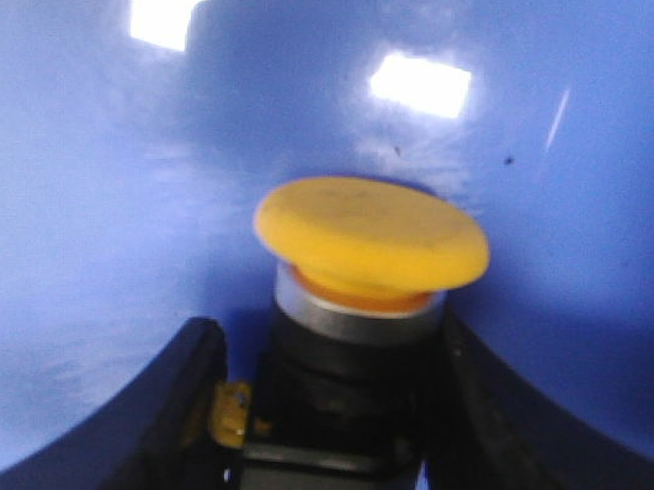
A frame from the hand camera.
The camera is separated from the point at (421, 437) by 11.2 centimeters.
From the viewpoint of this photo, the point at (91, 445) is 7.7 centimeters away.
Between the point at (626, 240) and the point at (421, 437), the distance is 5.9 centimeters.
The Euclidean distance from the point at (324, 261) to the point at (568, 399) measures 7.5 centimeters.
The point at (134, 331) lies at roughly 13.1 centimeters from the camera.
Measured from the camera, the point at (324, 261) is 9.9 centimeters away.
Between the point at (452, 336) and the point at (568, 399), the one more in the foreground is the point at (452, 336).
